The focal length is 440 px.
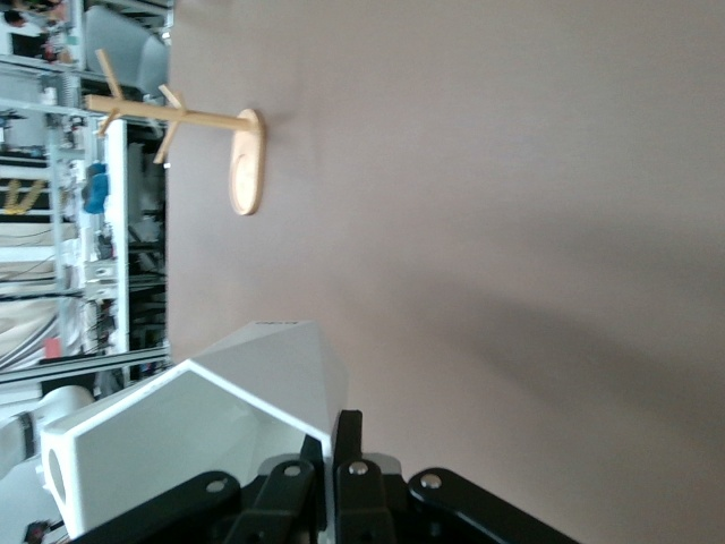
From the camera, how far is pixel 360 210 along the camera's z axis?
2.082 ft

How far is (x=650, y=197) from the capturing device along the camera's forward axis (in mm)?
334

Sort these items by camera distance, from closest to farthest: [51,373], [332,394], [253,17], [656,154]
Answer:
[332,394] < [656,154] < [253,17] < [51,373]

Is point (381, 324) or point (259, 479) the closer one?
point (259, 479)

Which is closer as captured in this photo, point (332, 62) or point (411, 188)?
point (411, 188)

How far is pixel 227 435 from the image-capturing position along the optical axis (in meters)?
0.182

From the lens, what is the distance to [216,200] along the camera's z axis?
1.137 metres

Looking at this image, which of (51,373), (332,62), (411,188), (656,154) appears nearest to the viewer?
(656,154)

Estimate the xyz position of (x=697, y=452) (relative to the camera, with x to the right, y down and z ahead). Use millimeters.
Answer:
(244, 132, 320)

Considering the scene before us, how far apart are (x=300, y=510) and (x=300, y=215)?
0.708 meters

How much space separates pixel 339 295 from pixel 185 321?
0.976 meters

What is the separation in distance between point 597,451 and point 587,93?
0.307 m

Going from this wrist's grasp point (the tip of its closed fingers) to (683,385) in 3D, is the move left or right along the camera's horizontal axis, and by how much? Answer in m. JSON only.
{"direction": "right", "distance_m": 0.248}

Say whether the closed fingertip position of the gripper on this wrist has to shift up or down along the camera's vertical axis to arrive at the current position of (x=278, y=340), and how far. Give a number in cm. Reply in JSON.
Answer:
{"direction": "up", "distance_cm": 3.2}

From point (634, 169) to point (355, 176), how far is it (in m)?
0.379

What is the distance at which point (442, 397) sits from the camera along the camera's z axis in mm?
527

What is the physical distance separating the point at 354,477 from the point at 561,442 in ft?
1.185

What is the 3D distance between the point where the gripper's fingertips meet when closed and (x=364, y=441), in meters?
0.538

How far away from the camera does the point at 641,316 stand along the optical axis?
0.344 metres

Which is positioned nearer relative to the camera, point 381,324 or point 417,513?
point 417,513

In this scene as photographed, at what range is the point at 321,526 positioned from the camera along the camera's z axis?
12.5cm

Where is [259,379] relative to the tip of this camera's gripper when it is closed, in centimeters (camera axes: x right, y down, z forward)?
(-2.5, -2.4, -1.5)

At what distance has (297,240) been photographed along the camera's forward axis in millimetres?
795

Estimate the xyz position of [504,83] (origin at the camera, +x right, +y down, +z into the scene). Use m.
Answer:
(0.137, -0.188, 0.430)

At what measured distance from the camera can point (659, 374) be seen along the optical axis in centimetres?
33.6

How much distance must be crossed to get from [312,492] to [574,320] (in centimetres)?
34.3

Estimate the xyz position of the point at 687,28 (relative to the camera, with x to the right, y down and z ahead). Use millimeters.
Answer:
(228, -173, 308)
